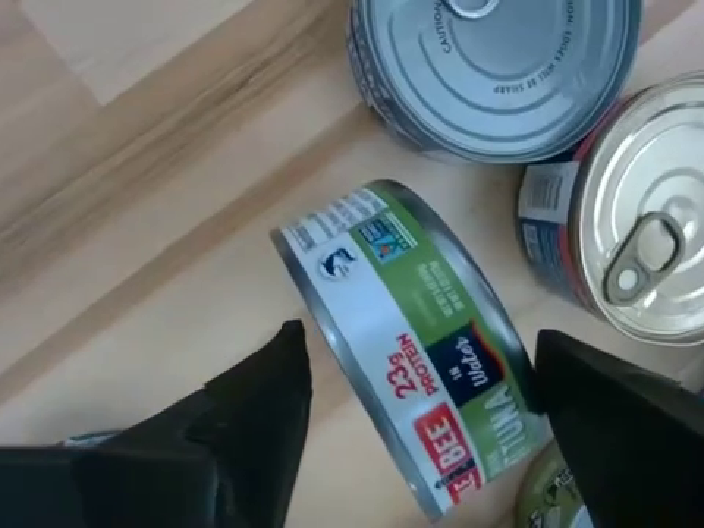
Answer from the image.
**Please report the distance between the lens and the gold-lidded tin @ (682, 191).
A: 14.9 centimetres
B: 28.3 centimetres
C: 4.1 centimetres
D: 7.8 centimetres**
A

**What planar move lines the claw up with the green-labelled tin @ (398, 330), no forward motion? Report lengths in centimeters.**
left: 0.7 centimetres, up: 1.3 centimetres

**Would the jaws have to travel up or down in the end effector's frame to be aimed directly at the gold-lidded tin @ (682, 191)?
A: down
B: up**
B

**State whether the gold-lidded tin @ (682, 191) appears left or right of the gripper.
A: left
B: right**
B

